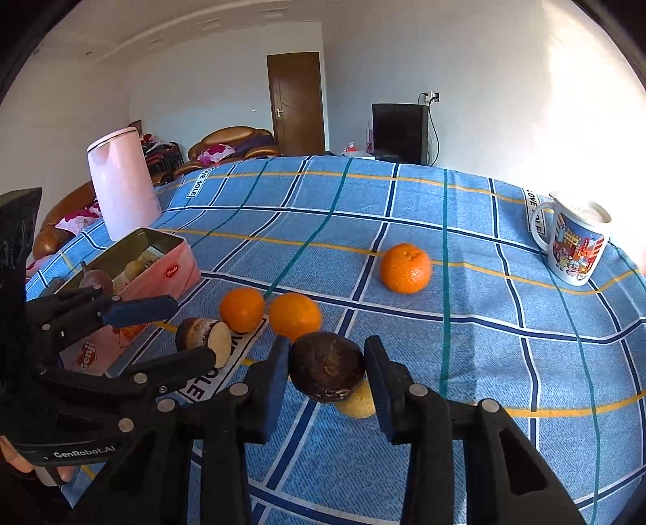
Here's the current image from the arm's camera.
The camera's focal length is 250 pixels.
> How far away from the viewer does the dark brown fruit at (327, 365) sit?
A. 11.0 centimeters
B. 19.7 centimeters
A
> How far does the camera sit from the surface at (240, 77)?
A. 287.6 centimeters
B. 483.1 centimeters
A
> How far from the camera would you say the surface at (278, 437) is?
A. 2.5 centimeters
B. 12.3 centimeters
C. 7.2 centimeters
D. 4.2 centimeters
B
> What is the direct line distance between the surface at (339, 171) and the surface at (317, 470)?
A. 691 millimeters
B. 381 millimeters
B
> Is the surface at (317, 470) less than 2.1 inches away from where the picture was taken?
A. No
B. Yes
A
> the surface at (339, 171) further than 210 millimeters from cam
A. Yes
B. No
A
